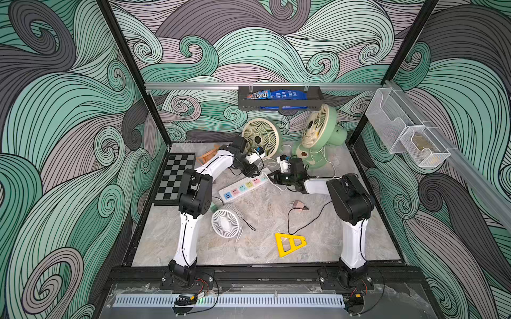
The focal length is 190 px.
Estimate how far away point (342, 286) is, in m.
0.72
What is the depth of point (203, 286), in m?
0.72
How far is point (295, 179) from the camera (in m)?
0.83
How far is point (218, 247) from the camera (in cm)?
82.7
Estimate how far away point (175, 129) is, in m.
1.21
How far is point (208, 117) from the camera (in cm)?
114.2
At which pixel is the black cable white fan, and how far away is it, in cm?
(226, 220), 79.6 cm
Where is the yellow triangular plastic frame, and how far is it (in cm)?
(282, 252), 80.7 cm
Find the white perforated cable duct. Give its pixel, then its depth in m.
(163, 300), 0.709 m
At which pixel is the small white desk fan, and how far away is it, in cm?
(226, 221), 79.8 cm
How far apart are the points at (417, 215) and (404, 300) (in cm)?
32.1
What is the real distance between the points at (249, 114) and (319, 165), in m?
0.50
